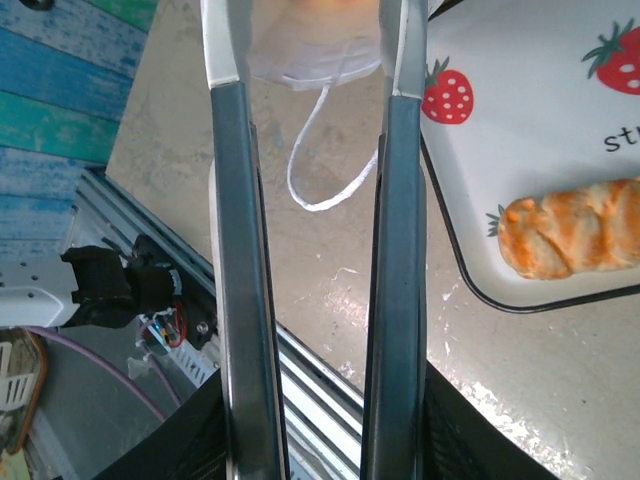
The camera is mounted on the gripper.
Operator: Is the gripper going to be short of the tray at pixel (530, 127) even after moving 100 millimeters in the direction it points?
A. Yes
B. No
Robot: A. Yes
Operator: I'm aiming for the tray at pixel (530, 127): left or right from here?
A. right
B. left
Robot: A. right
